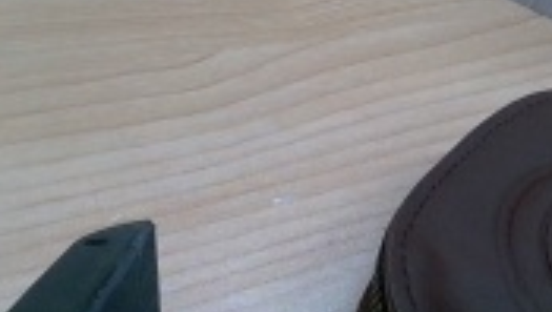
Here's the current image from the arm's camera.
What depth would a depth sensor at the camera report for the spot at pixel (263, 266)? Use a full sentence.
The distance from the camera to the spot at pixel (263, 266) is 14.7cm.
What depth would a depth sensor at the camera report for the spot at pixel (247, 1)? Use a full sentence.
The distance from the camera to the spot at pixel (247, 1) is 21.8cm.
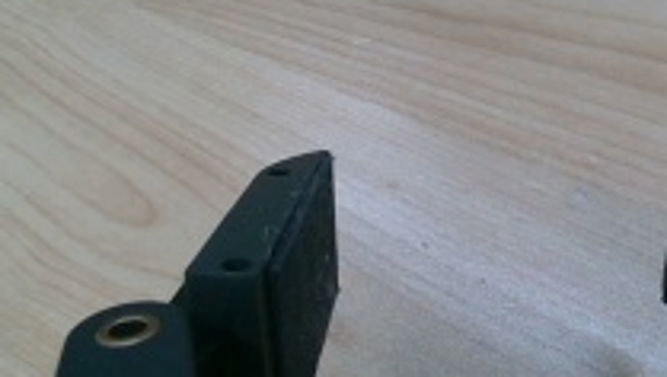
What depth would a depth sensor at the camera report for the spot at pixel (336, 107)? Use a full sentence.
The distance from the camera to the spot at pixel (336, 107) is 15.8cm.
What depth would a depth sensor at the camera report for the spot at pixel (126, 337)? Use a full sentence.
The distance from the camera to the spot at pixel (126, 337) is 6.9cm.
